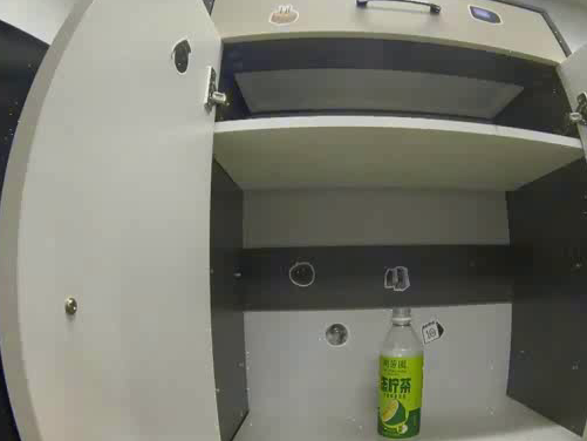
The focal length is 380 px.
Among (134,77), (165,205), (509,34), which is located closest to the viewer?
(134,77)

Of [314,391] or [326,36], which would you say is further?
[314,391]

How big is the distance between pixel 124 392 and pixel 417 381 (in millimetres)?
379

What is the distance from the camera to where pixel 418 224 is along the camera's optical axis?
2.063 feet

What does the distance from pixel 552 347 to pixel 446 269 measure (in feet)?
0.787

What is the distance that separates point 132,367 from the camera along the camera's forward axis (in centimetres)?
18.9

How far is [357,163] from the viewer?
0.512 metres

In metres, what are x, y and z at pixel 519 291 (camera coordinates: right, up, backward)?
(0.398, -0.124, -0.562)

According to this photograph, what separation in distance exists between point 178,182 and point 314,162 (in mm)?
252

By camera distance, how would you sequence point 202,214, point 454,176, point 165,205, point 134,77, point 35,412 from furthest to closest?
point 454,176 → point 202,214 → point 165,205 → point 134,77 → point 35,412

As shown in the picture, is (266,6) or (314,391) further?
(314,391)

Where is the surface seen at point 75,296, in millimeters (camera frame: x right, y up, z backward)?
(-102, -35, -150)

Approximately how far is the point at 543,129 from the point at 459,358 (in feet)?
1.514

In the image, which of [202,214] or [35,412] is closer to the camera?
[35,412]

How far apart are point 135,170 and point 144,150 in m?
0.023

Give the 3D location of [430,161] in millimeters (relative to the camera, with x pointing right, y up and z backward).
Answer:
(187, 99, -493)

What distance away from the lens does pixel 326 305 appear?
0.603 m

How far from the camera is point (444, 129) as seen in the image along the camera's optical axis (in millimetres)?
390

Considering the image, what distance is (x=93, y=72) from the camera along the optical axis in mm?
168

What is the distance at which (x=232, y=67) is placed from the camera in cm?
49.8

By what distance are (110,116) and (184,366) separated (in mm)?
214

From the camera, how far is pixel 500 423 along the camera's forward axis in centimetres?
43.0

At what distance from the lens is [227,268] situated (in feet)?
1.682
